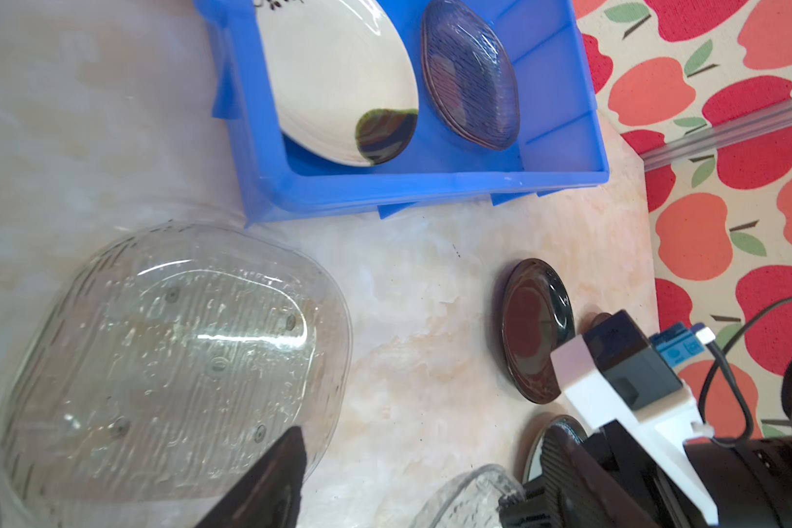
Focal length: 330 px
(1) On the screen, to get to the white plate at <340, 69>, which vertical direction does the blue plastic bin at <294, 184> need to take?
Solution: up
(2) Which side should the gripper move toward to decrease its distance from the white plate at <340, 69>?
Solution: left
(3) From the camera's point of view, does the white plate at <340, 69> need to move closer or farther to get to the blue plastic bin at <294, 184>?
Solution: closer
